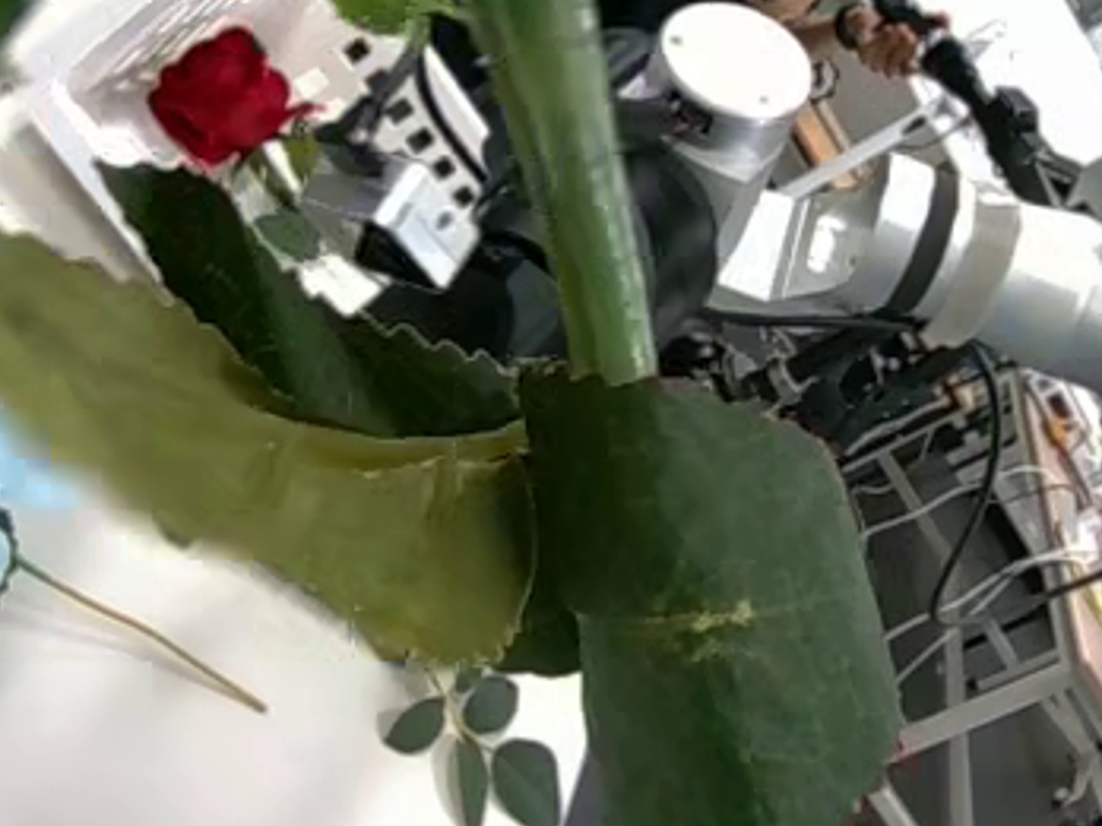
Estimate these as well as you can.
> Grasp planning: width of the red flower at pixel 220,99 (cm)? A rough figure will do. Use a full sentence.
The width across the red flower at pixel 220,99 works out to 7 cm.
> What distance separates the dark leaf at pixel 527,780 from the red flower at pixel 220,99 (cm)? A rough figure will do. Use a full sentence.
Measured point to point, the dark leaf at pixel 527,780 and the red flower at pixel 220,99 are 44 cm apart.
